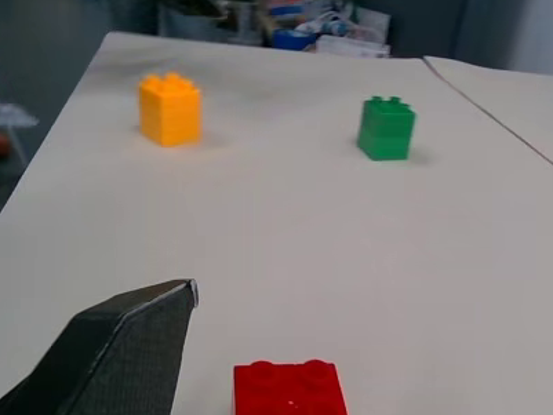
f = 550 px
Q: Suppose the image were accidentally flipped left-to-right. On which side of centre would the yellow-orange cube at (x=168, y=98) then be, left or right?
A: Right.
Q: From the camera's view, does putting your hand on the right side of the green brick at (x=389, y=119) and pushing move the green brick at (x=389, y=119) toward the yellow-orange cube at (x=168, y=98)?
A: Yes.
